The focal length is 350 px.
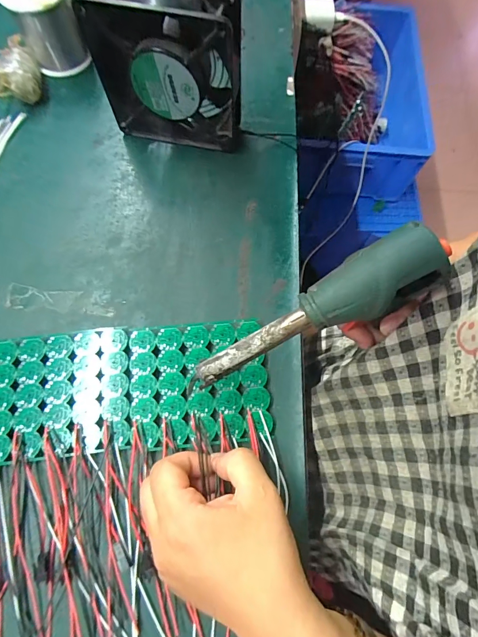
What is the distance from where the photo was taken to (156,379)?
27.7 centimetres

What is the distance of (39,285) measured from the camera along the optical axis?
0.311 metres

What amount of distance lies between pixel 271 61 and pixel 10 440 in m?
0.461

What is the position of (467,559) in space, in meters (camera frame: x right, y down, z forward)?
(0.112, 0.117, 0.167)

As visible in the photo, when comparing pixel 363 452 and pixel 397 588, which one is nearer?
pixel 397 588

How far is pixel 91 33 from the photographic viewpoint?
28.1cm

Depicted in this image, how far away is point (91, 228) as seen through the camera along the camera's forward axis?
0.331 metres

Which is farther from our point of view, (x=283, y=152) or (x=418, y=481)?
(x=283, y=152)

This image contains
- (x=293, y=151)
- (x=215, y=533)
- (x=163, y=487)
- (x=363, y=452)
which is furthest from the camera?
(x=293, y=151)

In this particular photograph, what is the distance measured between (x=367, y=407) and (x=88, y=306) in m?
0.246

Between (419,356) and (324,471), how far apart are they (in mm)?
130

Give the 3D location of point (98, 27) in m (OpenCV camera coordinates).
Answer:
(-0.108, -0.224, 0.276)

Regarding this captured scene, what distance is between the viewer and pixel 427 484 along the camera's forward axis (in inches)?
8.66

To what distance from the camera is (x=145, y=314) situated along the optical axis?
304mm

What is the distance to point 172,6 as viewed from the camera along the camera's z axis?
0.258m

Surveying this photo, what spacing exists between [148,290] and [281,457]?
180 millimetres

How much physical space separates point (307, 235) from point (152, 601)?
85.7cm

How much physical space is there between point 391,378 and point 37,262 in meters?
0.312

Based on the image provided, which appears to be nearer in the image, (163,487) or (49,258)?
(163,487)

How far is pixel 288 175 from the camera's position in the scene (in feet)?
1.168

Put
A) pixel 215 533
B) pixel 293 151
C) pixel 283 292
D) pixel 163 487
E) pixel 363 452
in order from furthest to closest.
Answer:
1. pixel 293 151
2. pixel 283 292
3. pixel 363 452
4. pixel 163 487
5. pixel 215 533

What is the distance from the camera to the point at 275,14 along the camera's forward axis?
42.9cm

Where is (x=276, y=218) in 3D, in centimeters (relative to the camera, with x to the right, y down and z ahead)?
(3.6, -9.6, 34.0)
